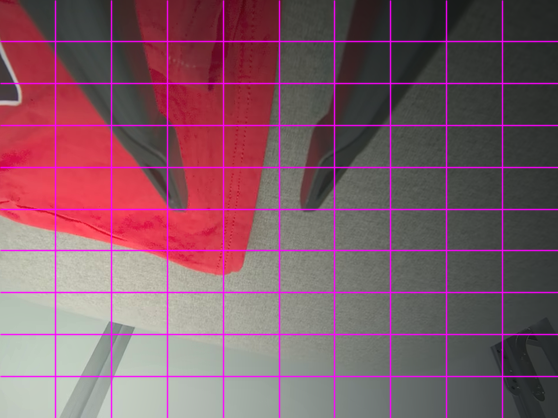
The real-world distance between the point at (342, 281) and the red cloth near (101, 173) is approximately 7.6 inches.
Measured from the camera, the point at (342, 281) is 9.2 inches away.
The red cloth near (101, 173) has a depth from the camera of 6.6 inches.
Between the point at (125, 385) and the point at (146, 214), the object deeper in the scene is the point at (125, 385).
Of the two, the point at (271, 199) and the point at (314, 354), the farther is the point at (314, 354).
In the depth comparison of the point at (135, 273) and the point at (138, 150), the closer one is the point at (138, 150).
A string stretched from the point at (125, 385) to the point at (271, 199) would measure 24.6 inches.
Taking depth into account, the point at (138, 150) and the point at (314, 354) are 13.5 inches apart.
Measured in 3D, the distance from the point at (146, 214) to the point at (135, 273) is 3.7 inches.
